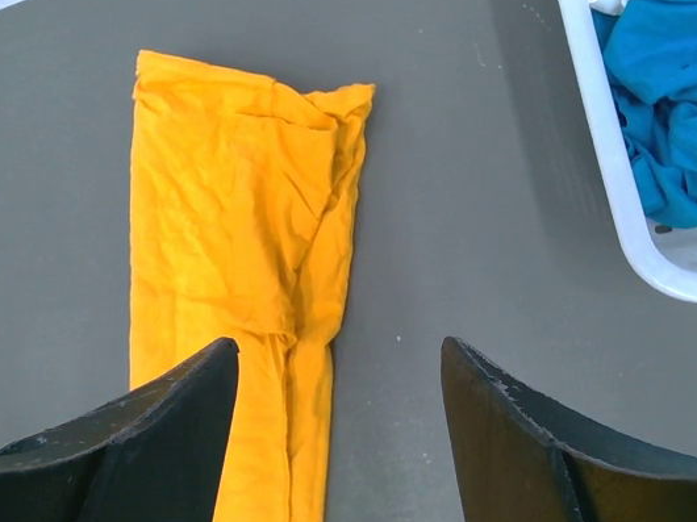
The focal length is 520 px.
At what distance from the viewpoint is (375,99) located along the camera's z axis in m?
0.40

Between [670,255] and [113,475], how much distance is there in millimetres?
331

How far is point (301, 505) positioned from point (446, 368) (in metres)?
0.27

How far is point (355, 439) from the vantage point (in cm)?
37.4

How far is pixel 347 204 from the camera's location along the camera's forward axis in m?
0.38

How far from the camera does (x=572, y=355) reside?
0.35 m

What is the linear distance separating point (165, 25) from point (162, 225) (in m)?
0.18

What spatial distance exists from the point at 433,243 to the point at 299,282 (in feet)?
0.34

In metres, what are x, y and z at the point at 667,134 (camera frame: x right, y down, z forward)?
(0.174, -0.069, 0.279)

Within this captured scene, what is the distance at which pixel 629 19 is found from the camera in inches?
10.68

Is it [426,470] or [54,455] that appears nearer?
[54,455]

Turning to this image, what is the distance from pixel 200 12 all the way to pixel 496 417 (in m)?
0.45

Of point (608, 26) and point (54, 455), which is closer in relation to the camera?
point (54, 455)

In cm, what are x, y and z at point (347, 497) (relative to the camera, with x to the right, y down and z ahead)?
(0.0, 17.3, 37.0)

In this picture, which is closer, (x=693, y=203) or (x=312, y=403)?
(x=693, y=203)

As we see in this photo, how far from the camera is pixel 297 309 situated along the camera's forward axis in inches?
14.78

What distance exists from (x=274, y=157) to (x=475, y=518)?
0.32 metres

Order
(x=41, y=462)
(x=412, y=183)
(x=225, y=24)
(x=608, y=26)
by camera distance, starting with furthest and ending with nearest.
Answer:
(x=225, y=24), (x=412, y=183), (x=608, y=26), (x=41, y=462)

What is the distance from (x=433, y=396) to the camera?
36.5 cm

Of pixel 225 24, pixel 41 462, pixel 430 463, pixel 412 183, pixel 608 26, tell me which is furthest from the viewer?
pixel 225 24

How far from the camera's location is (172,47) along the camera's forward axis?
449 mm

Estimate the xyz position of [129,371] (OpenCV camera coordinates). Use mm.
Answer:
(-181, 91, 422)

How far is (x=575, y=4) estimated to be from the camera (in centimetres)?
26.3
